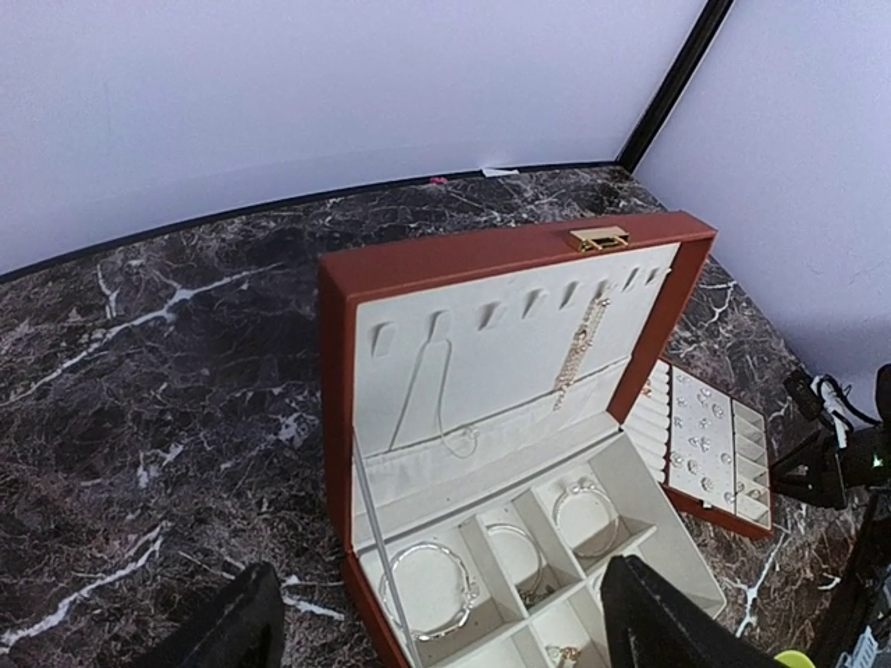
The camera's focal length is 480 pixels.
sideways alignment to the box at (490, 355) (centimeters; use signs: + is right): +2.4
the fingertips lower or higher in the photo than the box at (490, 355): lower
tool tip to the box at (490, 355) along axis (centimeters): 14.5
